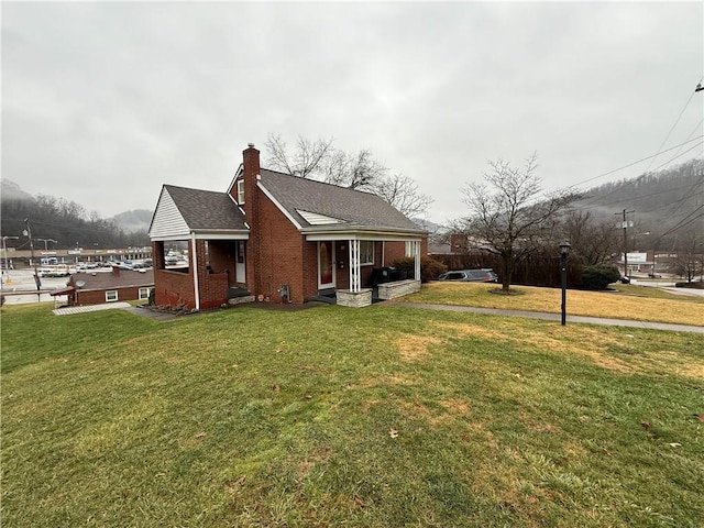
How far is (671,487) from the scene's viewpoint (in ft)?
7.94

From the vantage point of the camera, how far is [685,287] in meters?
34.7

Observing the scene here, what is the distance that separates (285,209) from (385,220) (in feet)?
24.1

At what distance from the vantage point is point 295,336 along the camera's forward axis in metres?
7.20

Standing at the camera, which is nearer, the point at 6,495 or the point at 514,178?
the point at 6,495

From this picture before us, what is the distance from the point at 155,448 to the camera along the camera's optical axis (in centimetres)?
314

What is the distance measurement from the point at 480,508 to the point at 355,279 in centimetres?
909

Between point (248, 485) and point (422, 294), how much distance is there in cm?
1171

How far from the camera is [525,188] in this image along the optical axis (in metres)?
14.5

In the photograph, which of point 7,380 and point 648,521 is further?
point 7,380

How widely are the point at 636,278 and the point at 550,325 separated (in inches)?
2329

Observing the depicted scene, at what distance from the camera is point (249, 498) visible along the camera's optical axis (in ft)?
7.89

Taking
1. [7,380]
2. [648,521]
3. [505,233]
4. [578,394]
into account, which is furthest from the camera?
[505,233]

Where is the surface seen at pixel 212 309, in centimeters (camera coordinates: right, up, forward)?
(-561, -184, 1173)

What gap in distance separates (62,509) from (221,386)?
2212mm

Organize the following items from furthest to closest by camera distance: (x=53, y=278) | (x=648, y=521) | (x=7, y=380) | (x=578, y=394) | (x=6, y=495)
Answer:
(x=53, y=278) → (x=7, y=380) → (x=578, y=394) → (x=6, y=495) → (x=648, y=521)

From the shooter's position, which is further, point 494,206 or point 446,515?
point 494,206

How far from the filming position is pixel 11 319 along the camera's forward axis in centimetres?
1388

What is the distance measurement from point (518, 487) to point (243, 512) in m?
2.25

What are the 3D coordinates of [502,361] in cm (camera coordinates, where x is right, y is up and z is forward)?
(279, -181, 540)

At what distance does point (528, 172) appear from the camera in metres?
14.7

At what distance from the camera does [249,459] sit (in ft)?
9.48

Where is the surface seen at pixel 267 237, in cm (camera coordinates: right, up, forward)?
(-367, 117, 1268)
